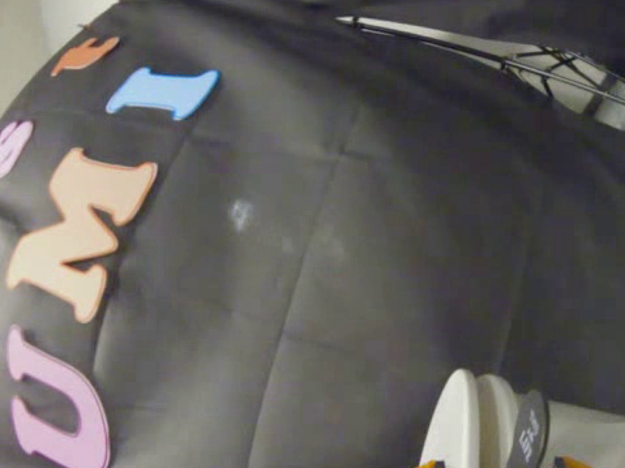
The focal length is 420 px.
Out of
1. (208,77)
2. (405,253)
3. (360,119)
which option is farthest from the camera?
(208,77)

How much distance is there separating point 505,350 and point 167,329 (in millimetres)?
544

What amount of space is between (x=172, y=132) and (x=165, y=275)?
0.341 metres

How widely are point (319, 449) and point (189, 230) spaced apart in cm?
45.1

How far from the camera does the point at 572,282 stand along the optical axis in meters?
0.504

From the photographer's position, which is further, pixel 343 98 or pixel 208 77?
pixel 208 77

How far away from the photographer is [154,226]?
0.758 m

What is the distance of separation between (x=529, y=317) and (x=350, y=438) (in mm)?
321

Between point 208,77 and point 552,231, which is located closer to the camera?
point 552,231

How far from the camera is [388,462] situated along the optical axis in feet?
1.609

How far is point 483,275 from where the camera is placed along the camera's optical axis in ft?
1.792

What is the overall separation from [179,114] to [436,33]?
0.655 metres

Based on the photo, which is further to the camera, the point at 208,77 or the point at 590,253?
the point at 208,77

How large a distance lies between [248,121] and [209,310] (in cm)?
39.0

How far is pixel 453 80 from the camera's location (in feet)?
2.474

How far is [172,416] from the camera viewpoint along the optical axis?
627 millimetres

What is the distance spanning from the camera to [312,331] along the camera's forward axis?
0.588 metres

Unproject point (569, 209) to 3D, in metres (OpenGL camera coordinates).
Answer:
(0.389, 0.052, -0.561)

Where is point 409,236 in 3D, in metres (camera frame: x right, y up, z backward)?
(0.139, -0.004, -0.596)

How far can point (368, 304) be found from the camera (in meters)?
0.576

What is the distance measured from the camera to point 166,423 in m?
0.629

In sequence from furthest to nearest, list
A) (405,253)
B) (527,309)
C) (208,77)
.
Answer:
1. (208,77)
2. (405,253)
3. (527,309)

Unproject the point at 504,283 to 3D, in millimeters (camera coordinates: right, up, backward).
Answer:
(263, -78, -534)
